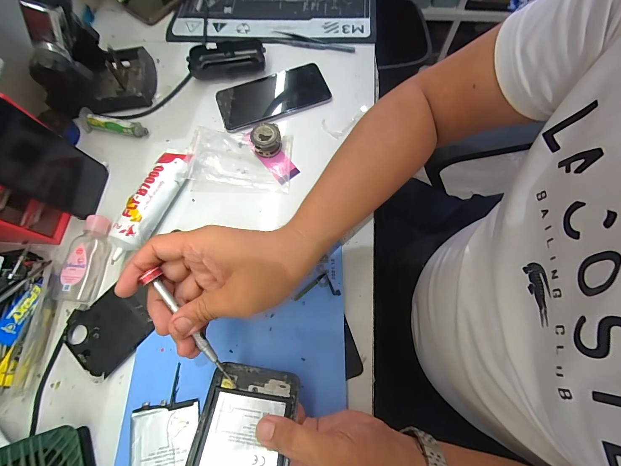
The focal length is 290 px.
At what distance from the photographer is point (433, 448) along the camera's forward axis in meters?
0.256

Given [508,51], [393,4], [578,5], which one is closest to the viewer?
[578,5]

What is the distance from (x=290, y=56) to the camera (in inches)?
17.68

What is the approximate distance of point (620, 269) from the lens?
0.567 feet

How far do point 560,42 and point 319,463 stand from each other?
1.188ft

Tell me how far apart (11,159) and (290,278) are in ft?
1.714

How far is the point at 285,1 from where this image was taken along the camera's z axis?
492 millimetres

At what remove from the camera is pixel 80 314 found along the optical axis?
32.4 cm

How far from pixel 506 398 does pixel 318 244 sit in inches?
9.34

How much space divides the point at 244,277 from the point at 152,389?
183 millimetres

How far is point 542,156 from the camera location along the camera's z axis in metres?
0.243

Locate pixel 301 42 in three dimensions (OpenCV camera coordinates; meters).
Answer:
(-0.014, -0.298, 0.451)

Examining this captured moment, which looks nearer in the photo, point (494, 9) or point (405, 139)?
point (405, 139)

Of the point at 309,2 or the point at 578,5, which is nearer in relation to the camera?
the point at 578,5

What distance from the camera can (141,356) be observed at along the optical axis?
308 millimetres

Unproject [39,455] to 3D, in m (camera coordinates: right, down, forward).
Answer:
(-0.225, 0.185, 0.240)

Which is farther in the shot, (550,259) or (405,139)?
(405,139)

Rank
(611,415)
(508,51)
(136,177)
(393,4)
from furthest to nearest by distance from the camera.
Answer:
(393,4)
(136,177)
(508,51)
(611,415)

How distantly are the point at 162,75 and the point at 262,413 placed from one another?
487mm

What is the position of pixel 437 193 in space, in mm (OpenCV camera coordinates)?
(251, -78, 572)

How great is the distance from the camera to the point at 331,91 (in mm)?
419

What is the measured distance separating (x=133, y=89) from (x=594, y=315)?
567 millimetres

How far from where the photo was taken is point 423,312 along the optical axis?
0.385 m
